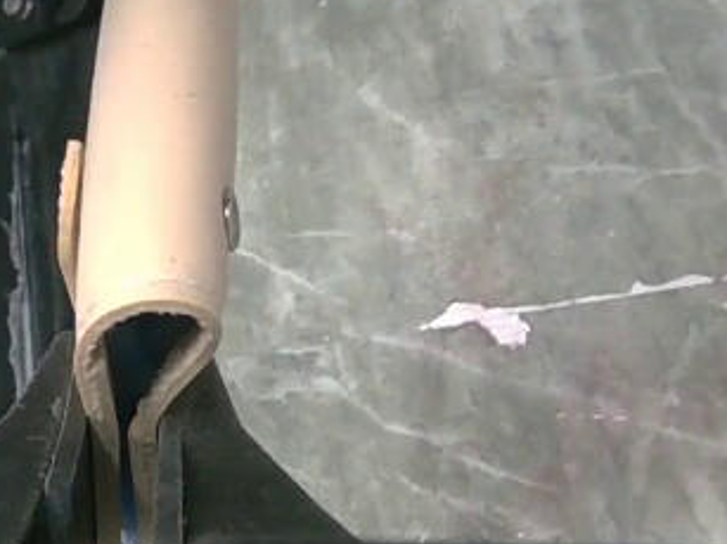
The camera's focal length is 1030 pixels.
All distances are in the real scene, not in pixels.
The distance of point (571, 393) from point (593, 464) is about 2 cm.
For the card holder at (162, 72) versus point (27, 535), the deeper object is the card holder at (162, 72).
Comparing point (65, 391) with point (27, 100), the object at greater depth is point (27, 100).
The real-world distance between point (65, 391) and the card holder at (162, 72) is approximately 4 cm.
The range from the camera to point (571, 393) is 34 cm.
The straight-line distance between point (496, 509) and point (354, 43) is 17 cm.
